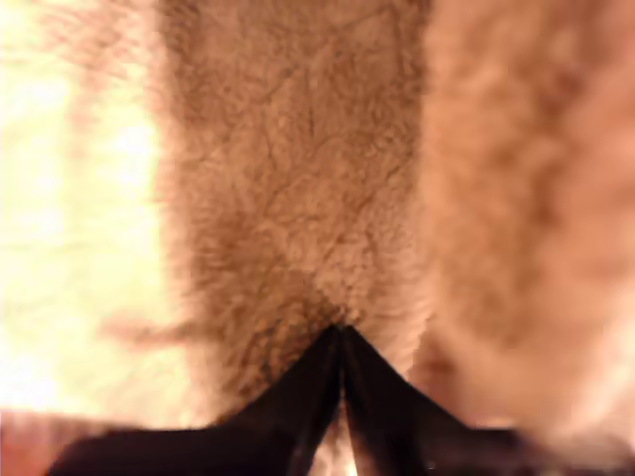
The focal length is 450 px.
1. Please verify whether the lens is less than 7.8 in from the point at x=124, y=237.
yes
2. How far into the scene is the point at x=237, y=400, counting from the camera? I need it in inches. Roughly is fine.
5 in
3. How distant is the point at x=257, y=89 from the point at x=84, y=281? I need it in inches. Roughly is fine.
3 in
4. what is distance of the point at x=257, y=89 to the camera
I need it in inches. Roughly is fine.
5 in
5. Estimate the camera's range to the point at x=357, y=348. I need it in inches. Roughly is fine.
4 in
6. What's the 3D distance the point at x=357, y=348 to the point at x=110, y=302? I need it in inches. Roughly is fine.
3 in
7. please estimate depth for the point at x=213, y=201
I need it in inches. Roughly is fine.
5 in
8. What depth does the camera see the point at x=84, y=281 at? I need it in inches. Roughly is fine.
5 in
